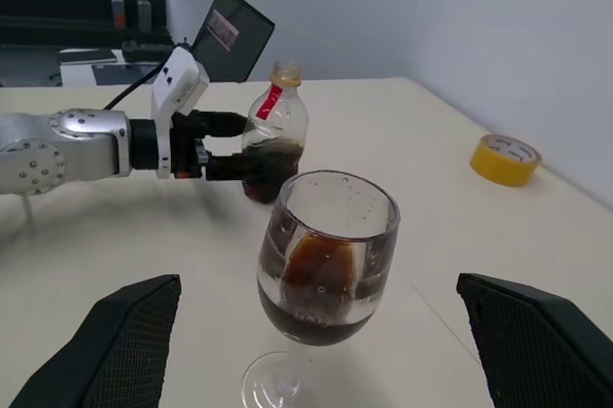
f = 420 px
Check whether the width of the yellow tape roll is under 4 centimetres. No
The dark drink located at x=279, y=155 is how far from the camera? In cm, please. 41.4 centimetres
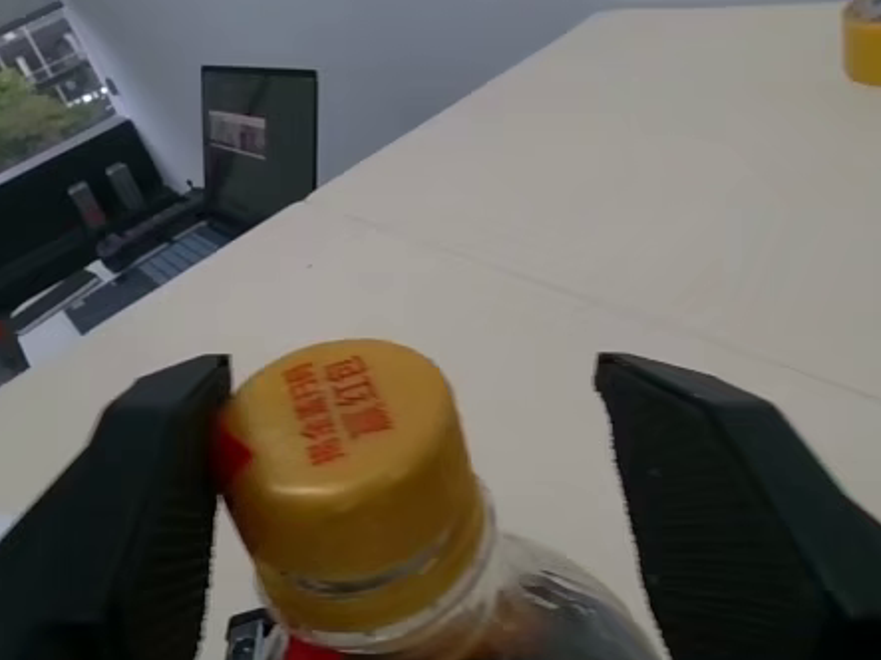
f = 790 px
Check whether the width of the yellow cap located at x=354, y=494 is under 1 centimetre. No
The yellow cap located at x=354, y=494 is how far from the camera? In cm, please. 7.4 centimetres
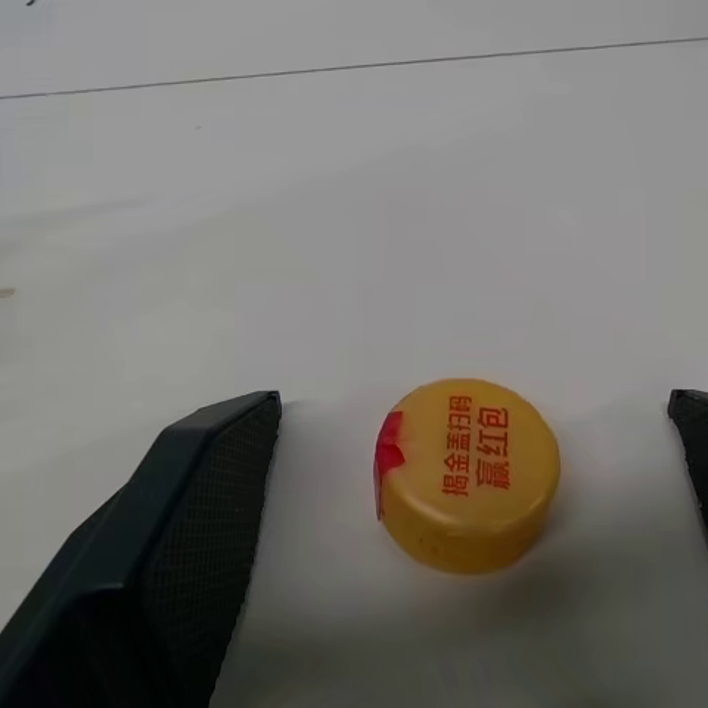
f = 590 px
The yellow cap is how far from the camera? In cm, please. 9.0 centimetres
